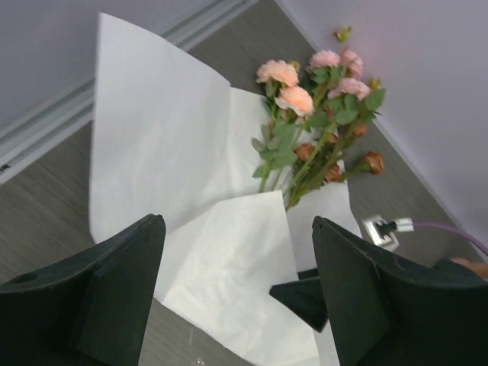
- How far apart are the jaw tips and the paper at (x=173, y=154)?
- 0.343m
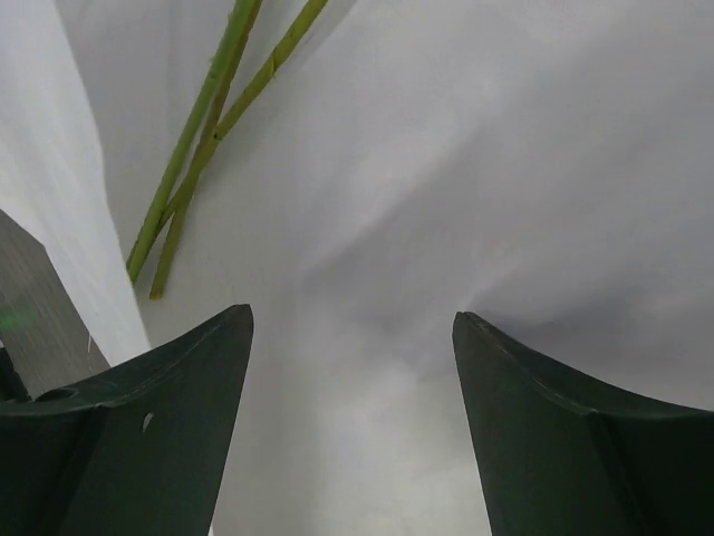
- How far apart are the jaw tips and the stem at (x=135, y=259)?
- 0.143m
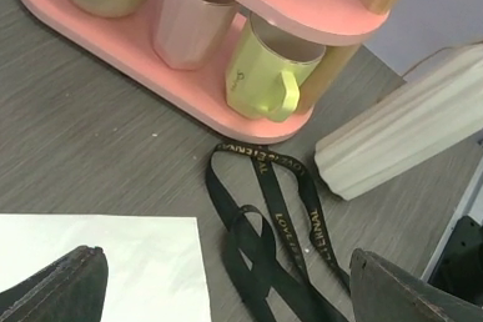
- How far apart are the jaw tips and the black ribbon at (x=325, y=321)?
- 0.377m
